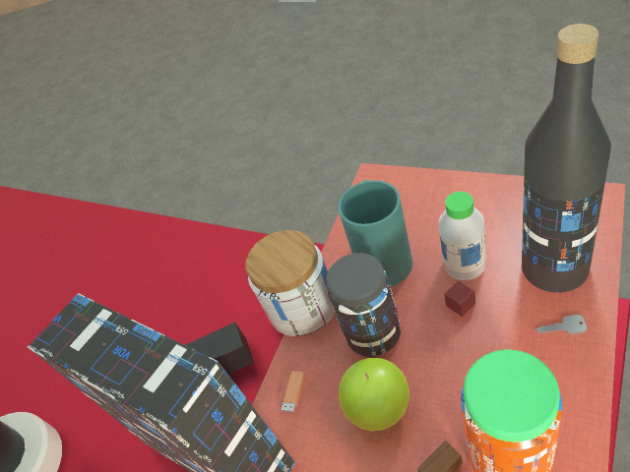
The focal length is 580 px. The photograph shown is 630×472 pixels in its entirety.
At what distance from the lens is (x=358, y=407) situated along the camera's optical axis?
548 mm

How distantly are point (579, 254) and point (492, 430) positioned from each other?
0.250 meters

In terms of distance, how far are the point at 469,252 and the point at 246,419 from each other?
1.006 feet

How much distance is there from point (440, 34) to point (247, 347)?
1.949 m

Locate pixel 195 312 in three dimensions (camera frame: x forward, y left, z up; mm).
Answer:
(754, 153, -98)

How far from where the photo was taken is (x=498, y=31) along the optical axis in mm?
2204

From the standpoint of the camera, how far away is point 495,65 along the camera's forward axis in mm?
2068

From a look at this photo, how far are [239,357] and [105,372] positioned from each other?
226 mm

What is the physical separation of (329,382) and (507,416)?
247 millimetres

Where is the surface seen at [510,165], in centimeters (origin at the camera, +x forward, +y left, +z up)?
(172.3, -59.6, 21.5)

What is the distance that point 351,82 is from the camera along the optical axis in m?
2.217

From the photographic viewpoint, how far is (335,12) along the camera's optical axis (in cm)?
261.2

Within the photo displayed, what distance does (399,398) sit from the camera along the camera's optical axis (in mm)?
550

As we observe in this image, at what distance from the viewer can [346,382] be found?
565 millimetres

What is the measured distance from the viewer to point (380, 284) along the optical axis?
56.5cm

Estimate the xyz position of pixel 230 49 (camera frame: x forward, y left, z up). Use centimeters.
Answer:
(260.9, 37.4, 83.3)

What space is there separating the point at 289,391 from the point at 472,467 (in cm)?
20.8

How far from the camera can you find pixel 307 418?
615 mm
